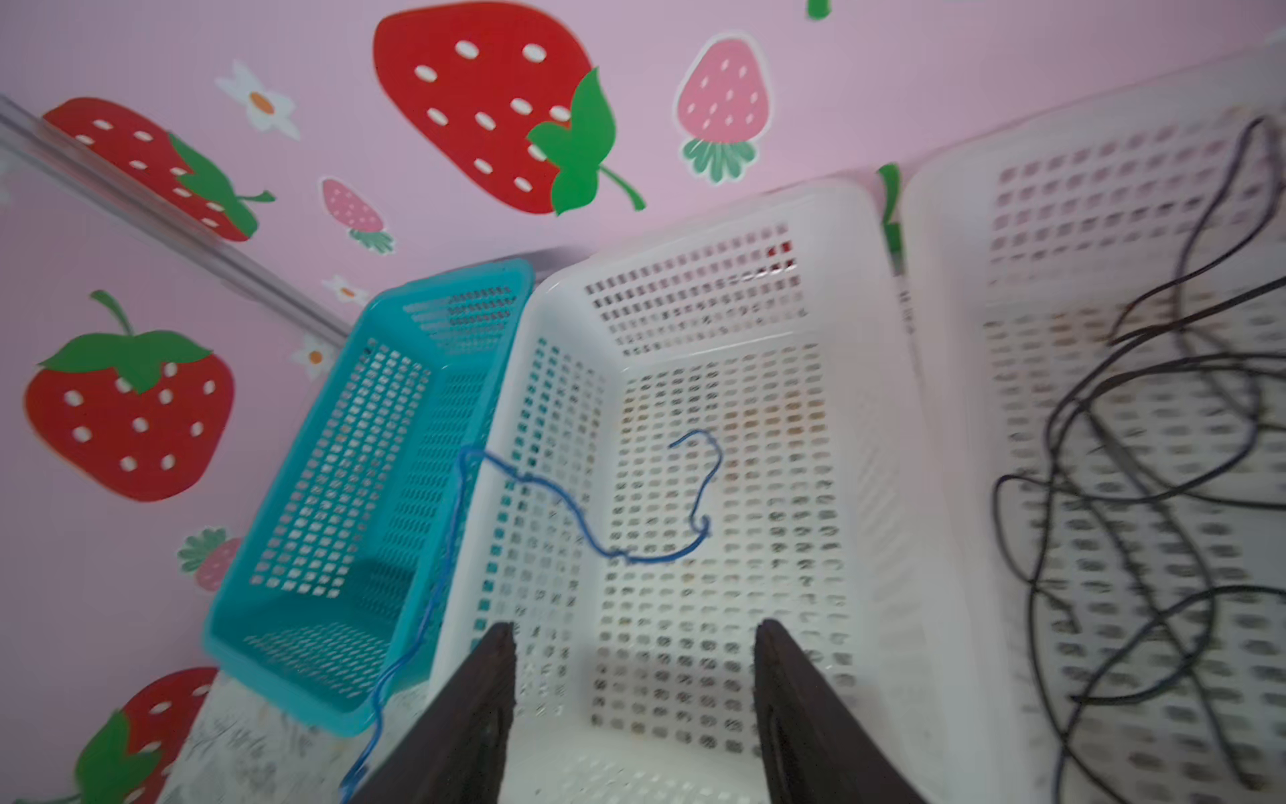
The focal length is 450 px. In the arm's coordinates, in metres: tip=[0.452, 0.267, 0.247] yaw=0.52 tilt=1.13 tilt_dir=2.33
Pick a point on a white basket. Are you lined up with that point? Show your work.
White basket: pixel (730, 327)
Where the gripper would land if lowered vertically: (805, 695)
Error right in the image ≈ -0.003 m
Error up in the image ≈ 0.239 m
Image right, in the arm's axes = (cos(yaw), sin(yaw)) = (cos(0.52), sin(0.52)) = (0.868, 0.497)
Image up, in the arm's axes = (-sin(yaw), cos(yaw)) = (-0.497, 0.868)
Move = error right × image right + error up × image up = -0.003 × (0.868, 0.497) + 0.239 × (-0.497, 0.868) = (-0.121, 0.206) m
Target = tip + move = (0.452, 0.267) + (-0.121, 0.206) = (0.331, 0.473) m
Length of the move = √((-0.121)² + 0.206²) = 0.239 m
Lined up (within 0.02 m)? 0.239 ≥ 0.02, so no
